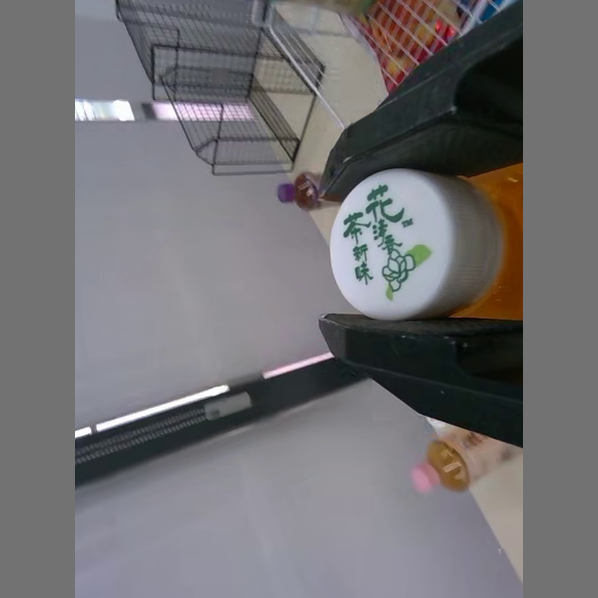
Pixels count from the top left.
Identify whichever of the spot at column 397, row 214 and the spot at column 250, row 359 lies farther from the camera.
The spot at column 250, row 359
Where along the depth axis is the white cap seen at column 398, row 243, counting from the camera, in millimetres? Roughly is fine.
~74 millimeters
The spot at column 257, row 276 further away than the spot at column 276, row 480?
Yep
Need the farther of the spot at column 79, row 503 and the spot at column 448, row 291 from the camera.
The spot at column 79, row 503
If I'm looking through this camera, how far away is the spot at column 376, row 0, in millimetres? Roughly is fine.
~346 millimeters
